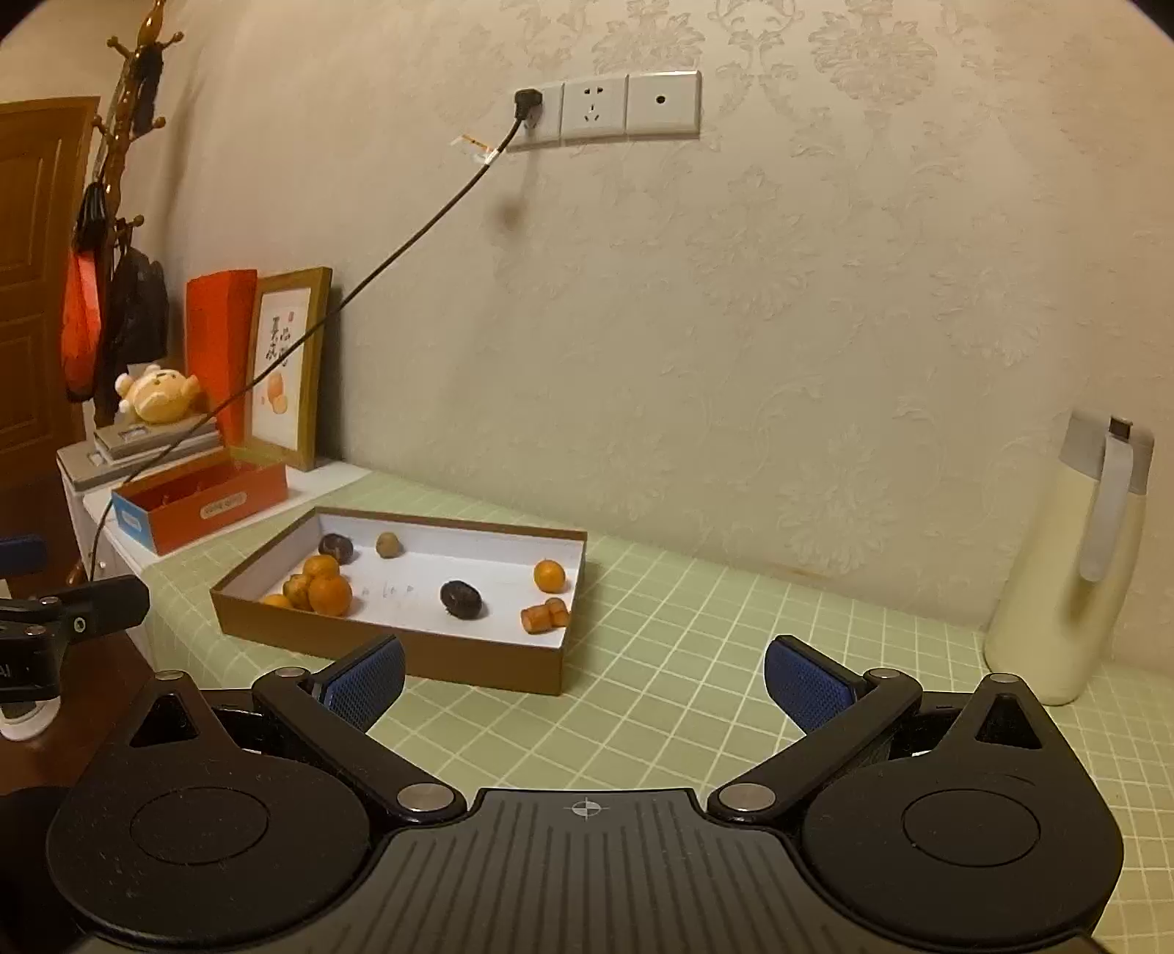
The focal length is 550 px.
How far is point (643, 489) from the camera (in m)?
0.674
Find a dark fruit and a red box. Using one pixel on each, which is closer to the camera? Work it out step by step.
Dark fruit: at (462, 601), depth ≈ 49.4 cm
Red box: at (181, 505), depth ≈ 56.6 cm
Depths: 49.4 < 56.6
Closer to the camera: dark fruit
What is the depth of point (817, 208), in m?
0.477
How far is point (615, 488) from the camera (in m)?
0.694
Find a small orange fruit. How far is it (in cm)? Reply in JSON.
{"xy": [320, 564], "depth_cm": 50.6}
